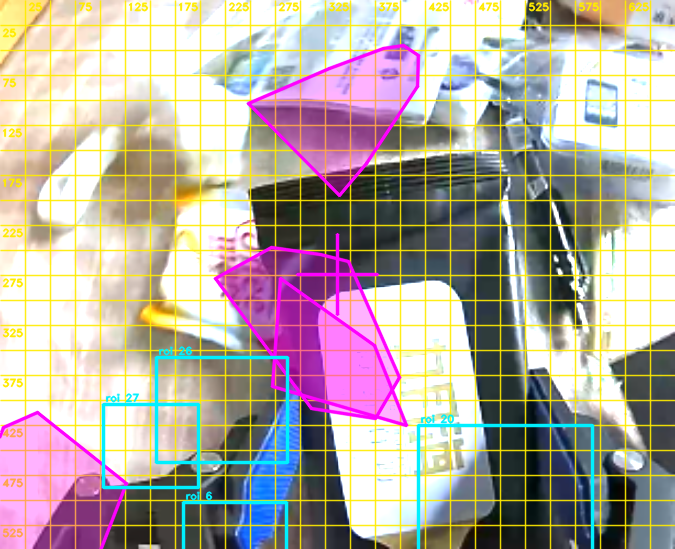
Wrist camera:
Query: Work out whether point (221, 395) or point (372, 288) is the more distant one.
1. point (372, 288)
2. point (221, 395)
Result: 2
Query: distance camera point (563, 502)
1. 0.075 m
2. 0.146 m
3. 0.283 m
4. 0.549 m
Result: 1
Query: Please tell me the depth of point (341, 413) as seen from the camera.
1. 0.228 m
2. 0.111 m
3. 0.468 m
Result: 2
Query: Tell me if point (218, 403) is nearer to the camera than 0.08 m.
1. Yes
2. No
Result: 2
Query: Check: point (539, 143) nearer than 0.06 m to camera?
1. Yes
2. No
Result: 2
